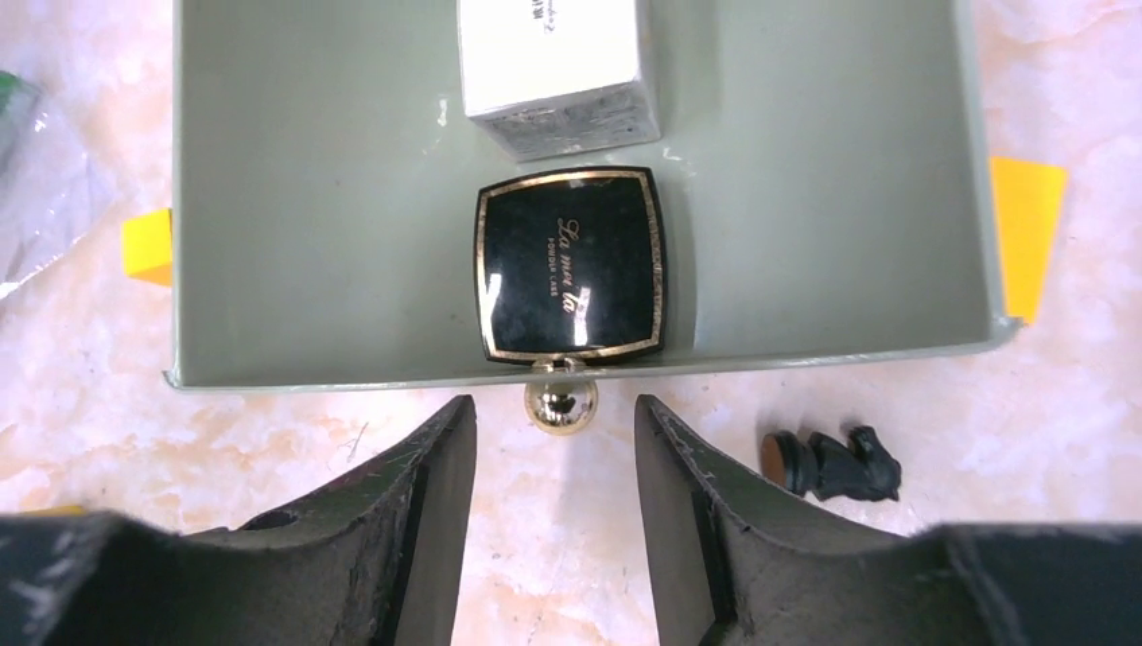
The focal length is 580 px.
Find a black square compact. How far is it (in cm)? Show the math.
Position in the image: (568, 222)
Edges: (476, 272), (665, 260)
Size in pixels = √((665 − 476)² + (272 − 260)²) = 189 px
True size ≈ 6.5 cm
Depth = focal length × true size / size in pixels = 580 × 6.5 / 189 = 19.9 cm
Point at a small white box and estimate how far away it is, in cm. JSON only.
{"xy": [552, 53], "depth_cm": 17.3}
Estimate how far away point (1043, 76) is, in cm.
20.3
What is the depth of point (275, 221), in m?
0.193
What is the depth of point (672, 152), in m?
0.227
